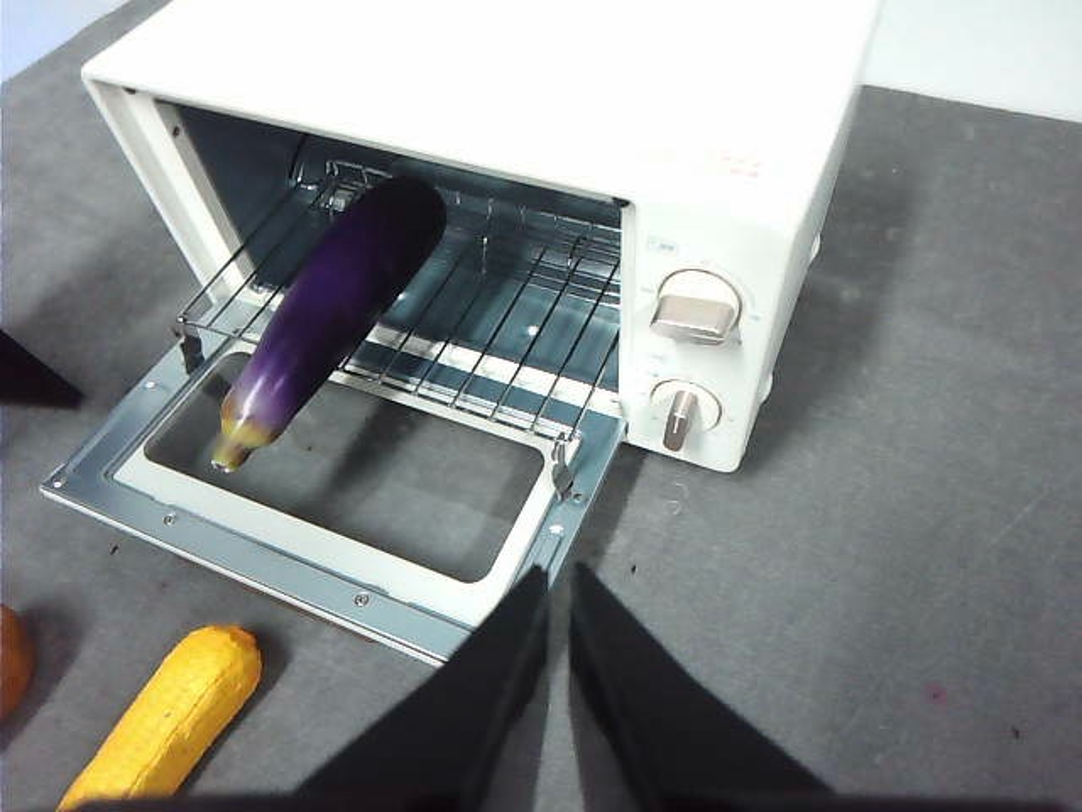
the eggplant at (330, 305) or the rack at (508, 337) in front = the eggplant
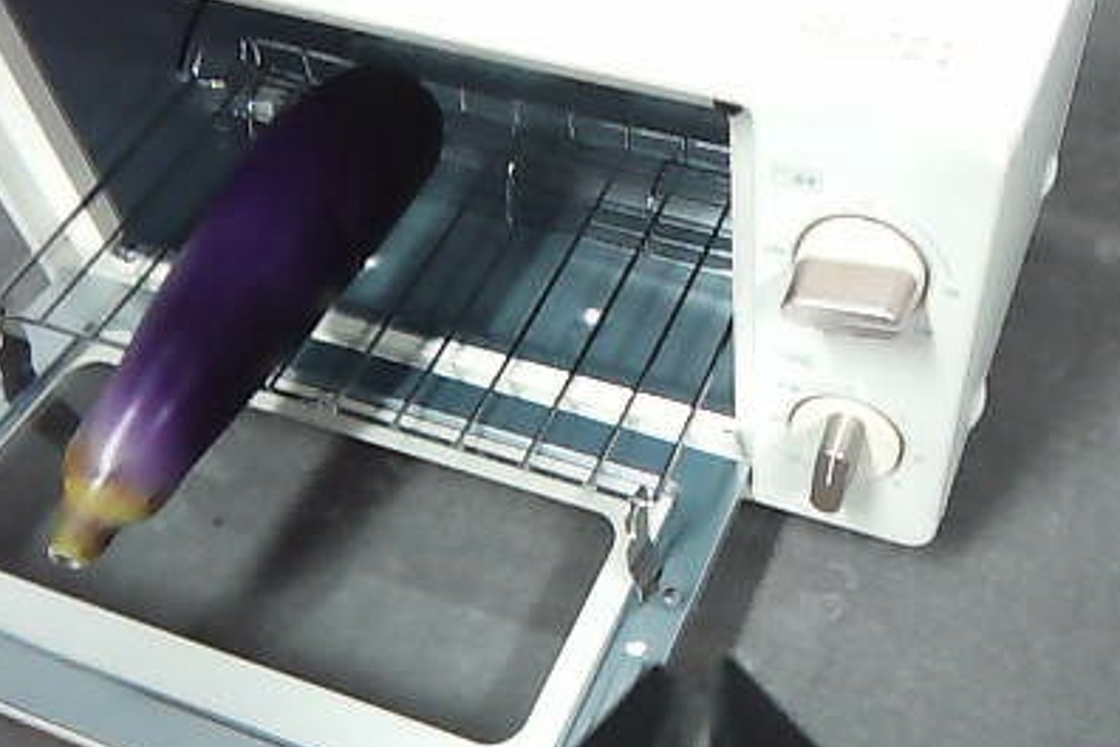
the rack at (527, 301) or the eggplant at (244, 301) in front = the eggplant
